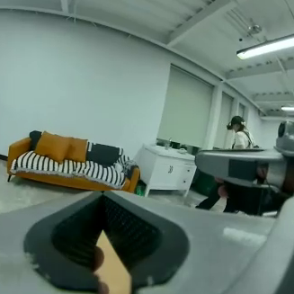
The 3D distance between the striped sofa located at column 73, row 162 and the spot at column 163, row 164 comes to 4.3 feet.
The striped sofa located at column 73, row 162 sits 5.2 feet from the camera.
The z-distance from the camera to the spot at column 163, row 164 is 7.2 feet.
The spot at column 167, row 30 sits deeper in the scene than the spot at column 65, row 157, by 0.9 feet.
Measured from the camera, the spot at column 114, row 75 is 6.2 feet away.
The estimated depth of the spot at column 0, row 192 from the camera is 2.9 feet.
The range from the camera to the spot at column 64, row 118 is 5.6 feet.
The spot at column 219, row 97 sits 10.4 feet from the camera.
